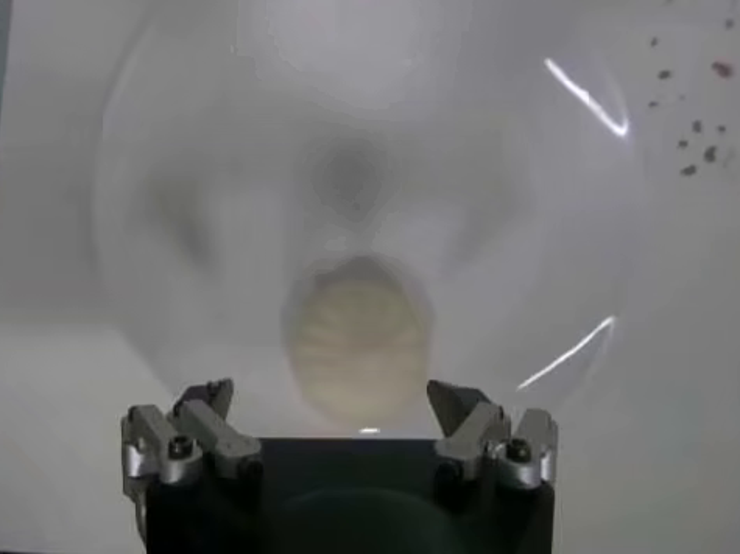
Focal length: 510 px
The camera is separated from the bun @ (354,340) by 31 centimeters.
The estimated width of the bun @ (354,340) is 9 centimeters.
